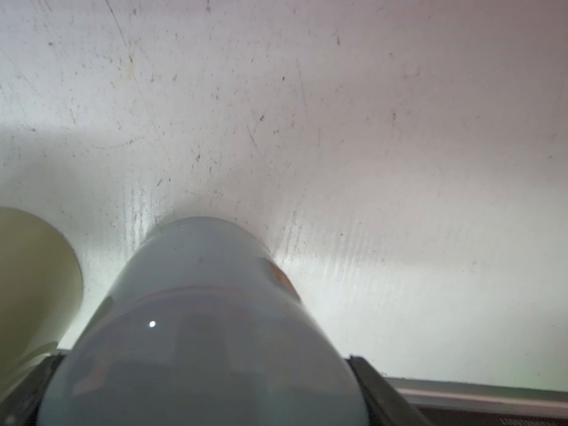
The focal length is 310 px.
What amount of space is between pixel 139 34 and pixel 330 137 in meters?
0.10

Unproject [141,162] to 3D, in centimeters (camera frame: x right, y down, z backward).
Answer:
(-6.9, -2.3, -14.0)

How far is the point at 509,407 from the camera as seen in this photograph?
0.694 ft

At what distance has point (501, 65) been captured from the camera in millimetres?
164

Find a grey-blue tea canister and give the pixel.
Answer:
[200,295]

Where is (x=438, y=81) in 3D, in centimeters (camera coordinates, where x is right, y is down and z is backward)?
(6.7, -5.6, -16.0)

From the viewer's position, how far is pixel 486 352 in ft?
0.69

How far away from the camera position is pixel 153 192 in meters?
0.14

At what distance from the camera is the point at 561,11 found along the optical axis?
163 millimetres

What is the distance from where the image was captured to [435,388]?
0.21 meters

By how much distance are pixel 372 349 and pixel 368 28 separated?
0.510 ft

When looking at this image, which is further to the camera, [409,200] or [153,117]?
[409,200]

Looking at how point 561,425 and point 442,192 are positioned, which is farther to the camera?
point 561,425

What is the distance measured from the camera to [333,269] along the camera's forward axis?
17.7 centimetres

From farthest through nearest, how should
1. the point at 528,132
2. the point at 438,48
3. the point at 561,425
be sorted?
1. the point at 561,425
2. the point at 528,132
3. the point at 438,48

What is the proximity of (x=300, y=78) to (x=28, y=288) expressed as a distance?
0.14 meters

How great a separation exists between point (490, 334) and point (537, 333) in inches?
0.99

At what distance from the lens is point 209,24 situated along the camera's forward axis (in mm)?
131
